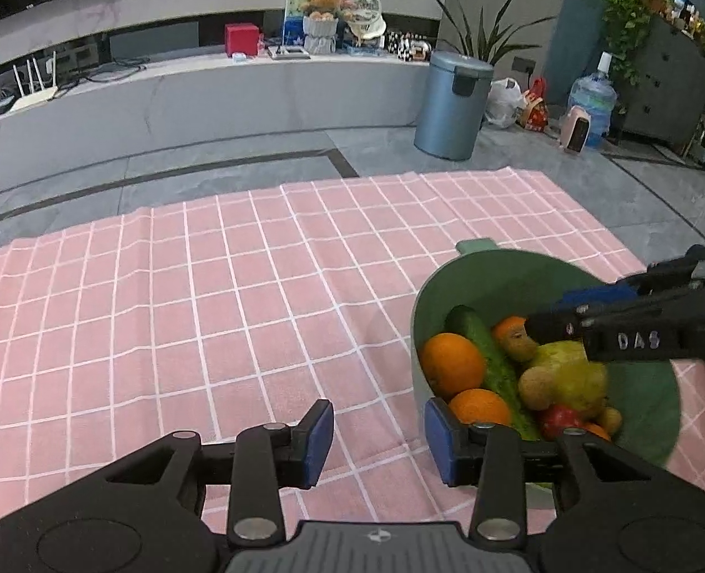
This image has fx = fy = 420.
Which object, pixel x=629, y=15 or pixel x=217, y=392, has more distance to the camera?
Answer: Pixel x=629, y=15
How far does pixel x=385, y=533 lie from the point of view of this shot in millimeters? No need to be exact.
Answer: 60mm
Work out which of pixel x=605, y=415 and pixel x=345, y=337 is closer to the camera.
Answer: Pixel x=605, y=415
